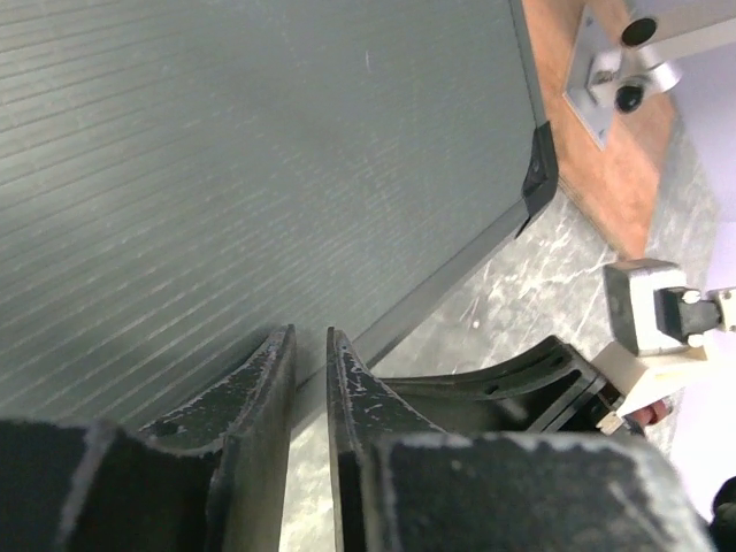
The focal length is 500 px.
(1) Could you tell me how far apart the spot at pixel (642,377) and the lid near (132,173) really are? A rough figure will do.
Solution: 21 cm
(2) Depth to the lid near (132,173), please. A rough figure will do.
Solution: 12 cm
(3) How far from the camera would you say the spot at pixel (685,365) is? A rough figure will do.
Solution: 22 cm
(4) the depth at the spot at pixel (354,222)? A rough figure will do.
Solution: 17 cm
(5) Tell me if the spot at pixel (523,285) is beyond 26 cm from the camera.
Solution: yes
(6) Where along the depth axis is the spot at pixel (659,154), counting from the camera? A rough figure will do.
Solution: 65 cm
